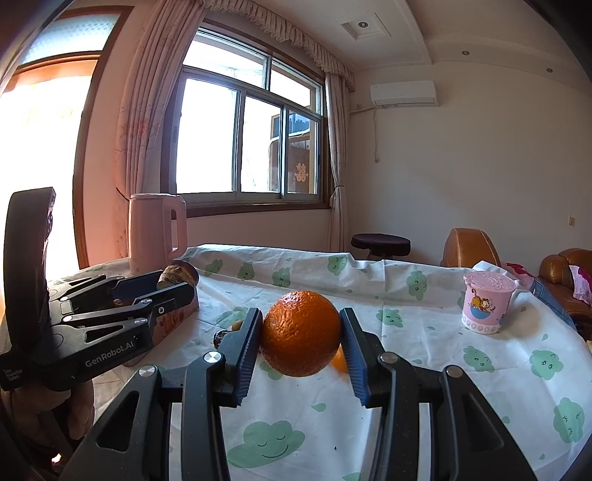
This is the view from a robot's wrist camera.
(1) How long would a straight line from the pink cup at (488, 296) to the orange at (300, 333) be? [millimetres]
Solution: Close to 332 millimetres.
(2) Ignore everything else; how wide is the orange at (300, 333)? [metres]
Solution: Around 0.037 metres, I'd say.
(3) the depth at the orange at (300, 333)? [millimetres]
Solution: Around 94 millimetres.
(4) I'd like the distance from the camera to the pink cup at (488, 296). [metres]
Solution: It's about 0.254 metres away.
